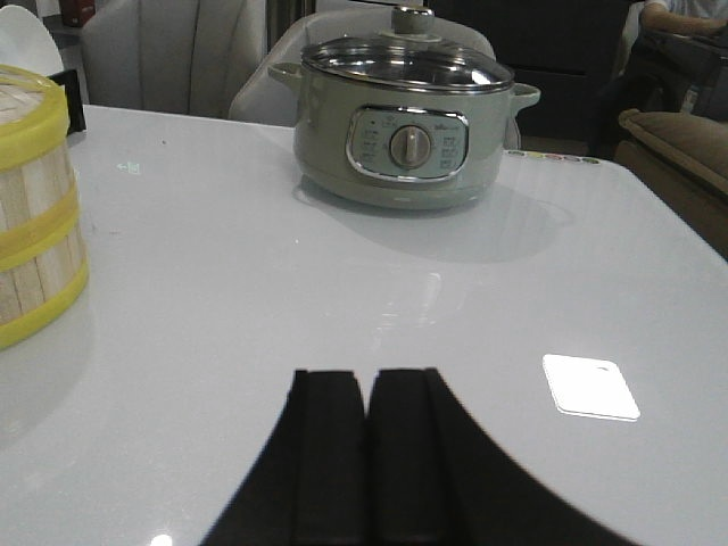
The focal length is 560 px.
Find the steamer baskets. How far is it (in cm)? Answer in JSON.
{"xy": [34, 216], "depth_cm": 36.6}
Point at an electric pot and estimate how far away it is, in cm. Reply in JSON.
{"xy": [398, 130], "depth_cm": 54.4}
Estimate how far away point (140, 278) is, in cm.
45.8
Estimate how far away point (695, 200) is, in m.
1.275
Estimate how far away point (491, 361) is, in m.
0.404
